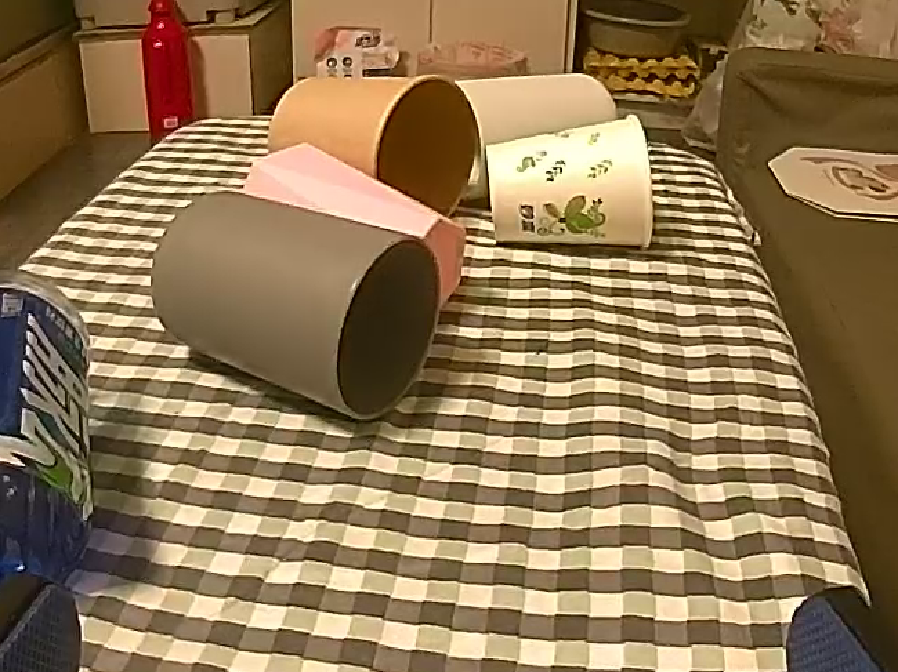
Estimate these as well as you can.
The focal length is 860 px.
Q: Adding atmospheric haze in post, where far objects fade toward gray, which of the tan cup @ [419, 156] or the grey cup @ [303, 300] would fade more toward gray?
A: The tan cup.
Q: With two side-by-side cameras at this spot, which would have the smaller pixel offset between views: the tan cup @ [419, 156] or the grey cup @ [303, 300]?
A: The tan cup.
